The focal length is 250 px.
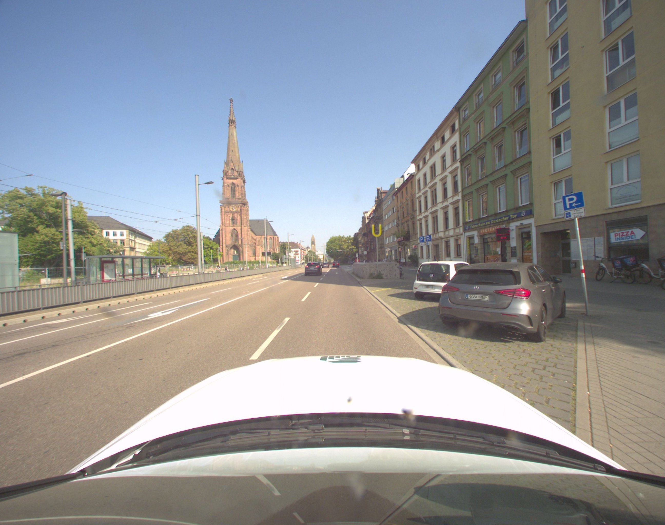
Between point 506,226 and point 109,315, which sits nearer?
point 109,315

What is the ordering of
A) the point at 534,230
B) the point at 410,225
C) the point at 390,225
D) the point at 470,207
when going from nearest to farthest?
the point at 534,230
the point at 470,207
the point at 410,225
the point at 390,225

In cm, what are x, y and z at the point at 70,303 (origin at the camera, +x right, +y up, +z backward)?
(-1101, -171, -1027)

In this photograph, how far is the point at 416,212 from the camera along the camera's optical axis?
3997 centimetres

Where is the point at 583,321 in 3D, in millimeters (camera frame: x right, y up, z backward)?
(5692, -1378, -5744)

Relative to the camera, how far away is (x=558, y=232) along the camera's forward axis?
1616 centimetres

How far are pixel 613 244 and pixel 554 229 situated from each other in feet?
10.9

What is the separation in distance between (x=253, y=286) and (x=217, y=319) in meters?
10.8

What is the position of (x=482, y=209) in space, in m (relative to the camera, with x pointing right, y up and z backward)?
(13.33, 4.67, -22.87)

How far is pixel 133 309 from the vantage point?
376 inches

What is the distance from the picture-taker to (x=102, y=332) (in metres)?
5.81

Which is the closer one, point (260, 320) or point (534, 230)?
point (260, 320)

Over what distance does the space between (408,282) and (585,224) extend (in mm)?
9776

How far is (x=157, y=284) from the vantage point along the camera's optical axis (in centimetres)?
1541

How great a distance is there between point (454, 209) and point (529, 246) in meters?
9.33

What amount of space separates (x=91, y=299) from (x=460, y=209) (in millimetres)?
29441

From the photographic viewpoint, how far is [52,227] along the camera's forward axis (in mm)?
59436

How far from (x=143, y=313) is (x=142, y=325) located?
8.08 ft

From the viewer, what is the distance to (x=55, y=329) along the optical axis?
21.7ft

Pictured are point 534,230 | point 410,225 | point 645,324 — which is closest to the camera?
point 645,324

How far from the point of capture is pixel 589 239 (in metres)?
13.2

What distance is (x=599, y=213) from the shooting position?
41.2 ft

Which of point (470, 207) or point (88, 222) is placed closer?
point (470, 207)
